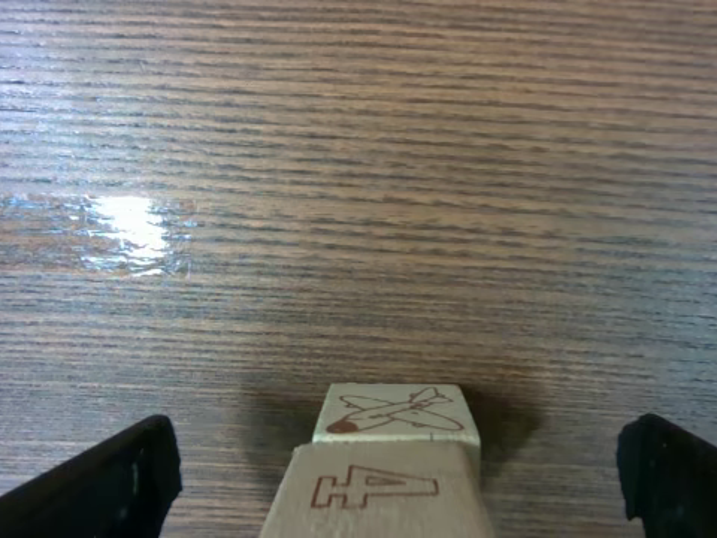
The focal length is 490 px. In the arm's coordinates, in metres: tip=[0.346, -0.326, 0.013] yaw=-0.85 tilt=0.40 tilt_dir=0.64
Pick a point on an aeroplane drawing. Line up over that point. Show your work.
Aeroplane drawing: at (378, 411)
Spot straight below the gripper: (402, 441)
Gap right in the picture ~ -0.005 m
Gap up in the picture ~ 0.005 m
Picture right, in the arm's axes = (cos(yaw), sin(yaw)) = (cos(-0.85), sin(-0.85)) = (0.660, -0.751)
Picture up, in the arm's axes = (-sin(yaw), cos(yaw)) = (0.751, 0.660)
Move = gap right * picture right + gap up * picture up = -0.005 * (0.660, -0.751) + 0.005 * (0.751, 0.660) = (0.000, 0.007) m
Goal = tip + move = (0.346, -0.326) + (0.000, 0.007) = (0.346, -0.319) m
Length of the move = sqrt(0.000**2 + 0.007**2) = 0.007 m
Lined up before moving (within 0.02 m)? 0.007 < 0.02, so yes
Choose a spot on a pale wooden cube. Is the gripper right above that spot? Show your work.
Pale wooden cube: at (395, 490)
Spot straight below the gripper: (402, 441)
Gap right in the picture ~ -0.002 m
Gap up in the picture ~ 0.001 m
Picture right, in the arm's axes = (cos(yaw), sin(yaw)) = (cos(-0.85), sin(-0.85)) = (0.660, -0.751)
Picture up, in the arm's axes = (-sin(yaw), cos(yaw)) = (0.751, 0.660)
Move = gap right * picture right + gap up * picture up = -0.002 * (0.660, -0.751) + 0.001 * (0.751, 0.660) = (-0.001, 0.002) m
Goal = tip + move = (0.346, -0.326) + (-0.001, 0.002) = (0.345, -0.324) m
Length of the move = sqrt((-0.001)**2 + 0.002**2) = 0.002 m
Lined up (within 0.02 m)? 0.002 < 0.02, so yes
